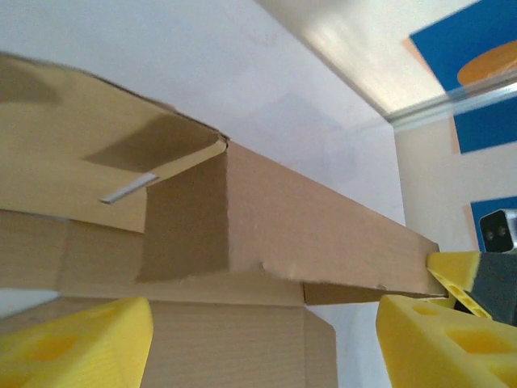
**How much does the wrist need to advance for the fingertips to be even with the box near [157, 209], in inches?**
2.1 inches

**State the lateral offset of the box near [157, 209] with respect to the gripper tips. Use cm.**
left: 4.6 centimeters

